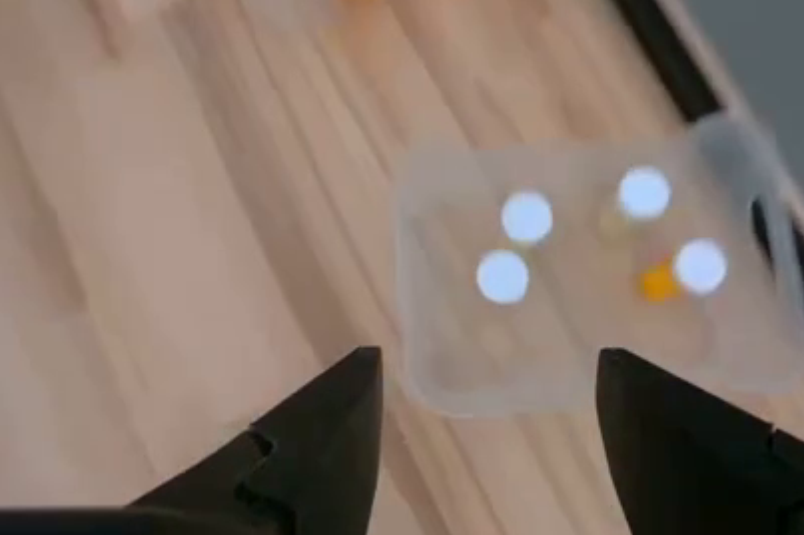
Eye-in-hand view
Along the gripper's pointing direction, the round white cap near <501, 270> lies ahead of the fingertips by 21.1 cm.
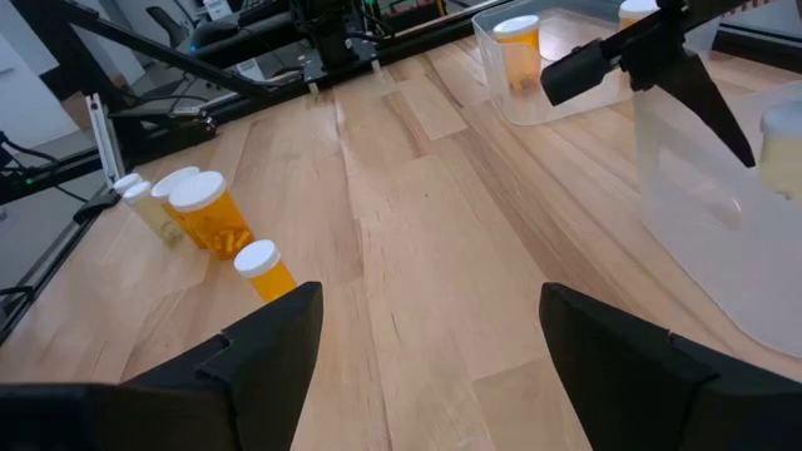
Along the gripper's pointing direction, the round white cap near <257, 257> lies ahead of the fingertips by 12.3 cm.
